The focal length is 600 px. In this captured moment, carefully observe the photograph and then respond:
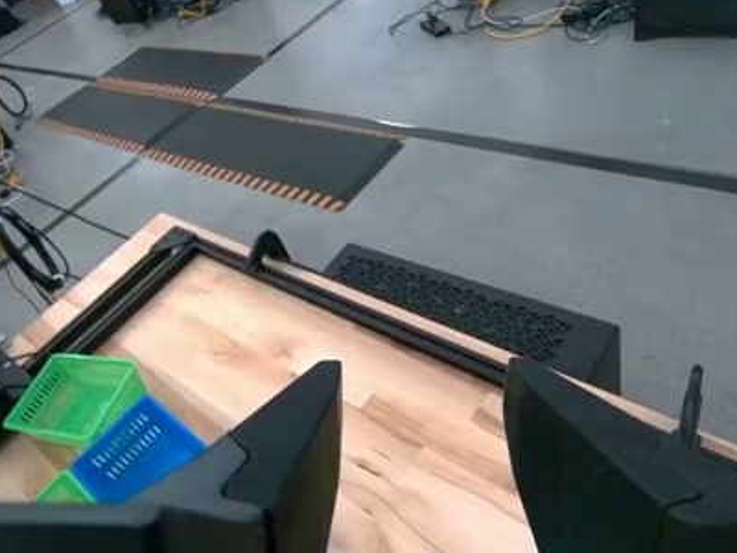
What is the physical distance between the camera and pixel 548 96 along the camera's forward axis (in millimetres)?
2691

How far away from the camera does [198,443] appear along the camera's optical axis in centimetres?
66.7

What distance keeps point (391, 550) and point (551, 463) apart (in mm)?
525

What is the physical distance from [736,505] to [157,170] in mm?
3508

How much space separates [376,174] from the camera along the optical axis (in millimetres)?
2651

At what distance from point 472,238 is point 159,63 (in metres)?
3.461

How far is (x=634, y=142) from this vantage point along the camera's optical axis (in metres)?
2.292

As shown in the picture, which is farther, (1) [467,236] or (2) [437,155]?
(2) [437,155]

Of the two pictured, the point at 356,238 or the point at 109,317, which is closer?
the point at 109,317

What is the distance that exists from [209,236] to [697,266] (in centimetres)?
147.1

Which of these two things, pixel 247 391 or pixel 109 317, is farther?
pixel 109 317

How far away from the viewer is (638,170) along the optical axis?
2166 mm

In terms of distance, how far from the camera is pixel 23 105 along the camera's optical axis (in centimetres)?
478.3

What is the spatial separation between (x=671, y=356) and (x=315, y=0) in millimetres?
3902

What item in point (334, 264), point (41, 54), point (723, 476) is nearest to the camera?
point (723, 476)

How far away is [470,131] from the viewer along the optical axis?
267.5 centimetres

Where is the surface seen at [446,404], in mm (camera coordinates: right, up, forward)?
(85, -139, 649)

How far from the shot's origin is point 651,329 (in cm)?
167.5

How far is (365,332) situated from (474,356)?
15.2cm

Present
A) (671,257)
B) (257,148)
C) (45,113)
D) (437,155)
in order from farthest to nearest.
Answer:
(45,113) → (257,148) → (437,155) → (671,257)

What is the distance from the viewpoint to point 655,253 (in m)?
1.867

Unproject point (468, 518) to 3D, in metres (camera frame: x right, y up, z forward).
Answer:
(0.093, -0.226, 0.553)

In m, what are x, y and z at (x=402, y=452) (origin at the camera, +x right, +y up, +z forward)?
(0.036, -0.184, 0.623)
